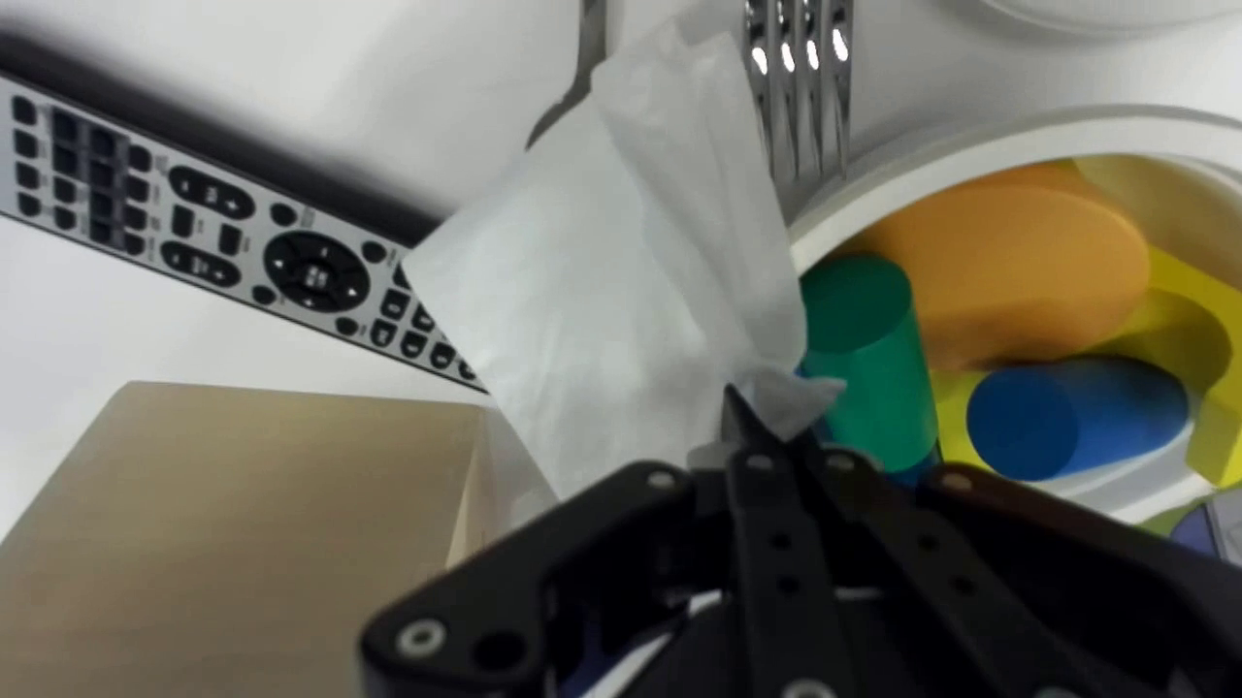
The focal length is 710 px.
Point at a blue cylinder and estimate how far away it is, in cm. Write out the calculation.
Pixel: (1078, 416)
Edge pixels: (1069, 359), (1086, 472)
Span in the image = √((1086 - 1069)² + (472 - 359)²) = 114 px
Real span ≈ 2.9 cm
Distance = focal length · real span / span in the image = 710 · 2.9 / 114 = 18.1 cm
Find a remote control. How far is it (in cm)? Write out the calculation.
Pixel: (229, 223)
Edge pixels: (206, 289), (269, 147)
Span in the image = √((269 - 206)² + (289 - 147)²) = 155 px
Real span ≈ 4.5 cm
Distance = focal length · real span / span in the image = 710 · 4.5 / 155 = 20.6 cm
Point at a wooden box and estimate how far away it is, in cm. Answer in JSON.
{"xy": [244, 543], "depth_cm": 22.7}
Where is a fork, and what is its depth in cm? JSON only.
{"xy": [801, 87], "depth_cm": 18.0}
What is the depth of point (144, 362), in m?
0.26
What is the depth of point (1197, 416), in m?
0.18
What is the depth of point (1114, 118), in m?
0.14
